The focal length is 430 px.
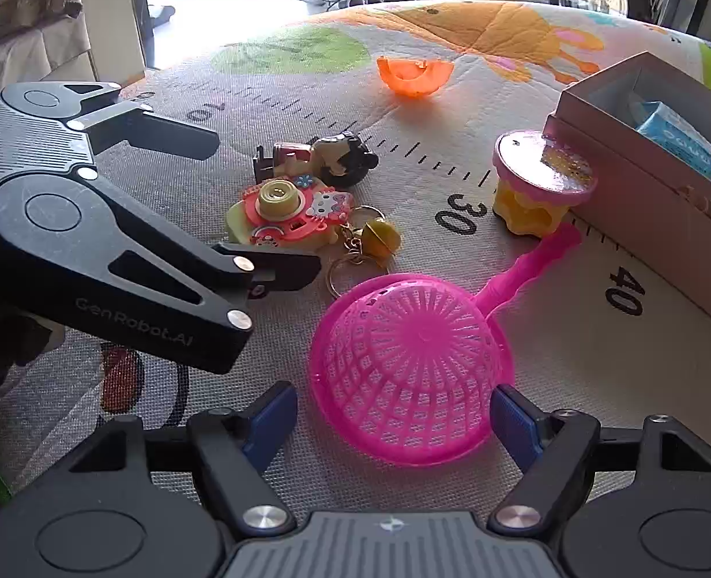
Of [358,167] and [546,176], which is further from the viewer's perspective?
[358,167]

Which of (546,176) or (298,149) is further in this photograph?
(298,149)

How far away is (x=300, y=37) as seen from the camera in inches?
15.18

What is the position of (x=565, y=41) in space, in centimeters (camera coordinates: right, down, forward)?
(23.0, -28.1, 38.0)

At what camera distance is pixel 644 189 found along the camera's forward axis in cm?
18.2

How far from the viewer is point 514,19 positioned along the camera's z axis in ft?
1.316

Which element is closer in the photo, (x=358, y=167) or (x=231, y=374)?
(x=231, y=374)

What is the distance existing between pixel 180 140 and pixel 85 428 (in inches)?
5.77

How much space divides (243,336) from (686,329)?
8.47 inches

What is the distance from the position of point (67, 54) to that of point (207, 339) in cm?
154.1

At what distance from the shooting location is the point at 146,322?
97 millimetres

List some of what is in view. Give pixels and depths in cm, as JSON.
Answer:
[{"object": "blue carton", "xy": [674, 134], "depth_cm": 21.4}, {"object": "pink strainer scoop", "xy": [409, 366], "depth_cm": 12.1}, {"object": "pink box", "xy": [703, 234], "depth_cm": 16.4}]

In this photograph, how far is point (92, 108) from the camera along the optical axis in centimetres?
16.1

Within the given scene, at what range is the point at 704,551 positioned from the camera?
3.6 centimetres

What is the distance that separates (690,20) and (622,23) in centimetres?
32.9

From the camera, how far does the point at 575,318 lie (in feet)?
0.604

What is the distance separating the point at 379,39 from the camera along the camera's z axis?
1.233ft

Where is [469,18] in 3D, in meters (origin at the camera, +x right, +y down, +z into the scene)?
(0.123, -0.309, 0.405)
